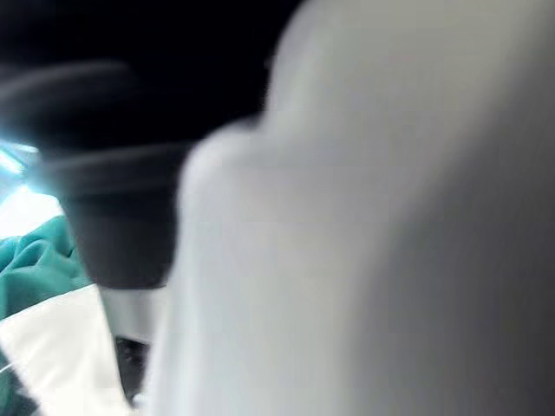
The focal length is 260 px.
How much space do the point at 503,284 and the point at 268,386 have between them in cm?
4.1

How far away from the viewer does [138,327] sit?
66 mm

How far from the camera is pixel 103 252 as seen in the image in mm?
62

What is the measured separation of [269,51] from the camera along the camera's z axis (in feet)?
0.159

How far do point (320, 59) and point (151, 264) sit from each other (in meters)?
0.054

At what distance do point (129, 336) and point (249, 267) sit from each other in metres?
0.045

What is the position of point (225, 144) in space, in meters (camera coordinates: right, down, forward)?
(-0.009, -0.014, 0.051)

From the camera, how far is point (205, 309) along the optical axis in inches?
2.01

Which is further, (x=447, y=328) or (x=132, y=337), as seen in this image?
(x=132, y=337)

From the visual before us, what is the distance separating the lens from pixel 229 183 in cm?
5.0

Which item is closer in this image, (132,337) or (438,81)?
(438,81)

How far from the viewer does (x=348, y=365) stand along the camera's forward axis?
41 millimetres

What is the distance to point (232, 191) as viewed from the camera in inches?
1.97

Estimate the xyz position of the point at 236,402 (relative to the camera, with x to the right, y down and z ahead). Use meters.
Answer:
(-0.006, 0.032, 0.046)

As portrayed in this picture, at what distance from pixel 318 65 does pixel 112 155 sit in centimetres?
4.3

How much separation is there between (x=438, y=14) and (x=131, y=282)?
8.2 centimetres

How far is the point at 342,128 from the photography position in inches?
1.90

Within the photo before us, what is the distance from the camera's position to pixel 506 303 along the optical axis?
0.041 m

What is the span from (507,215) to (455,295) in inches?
0.61

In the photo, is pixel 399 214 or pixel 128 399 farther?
pixel 128 399

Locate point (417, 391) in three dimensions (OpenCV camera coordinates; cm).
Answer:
(2.3, 2.7, 4.1)
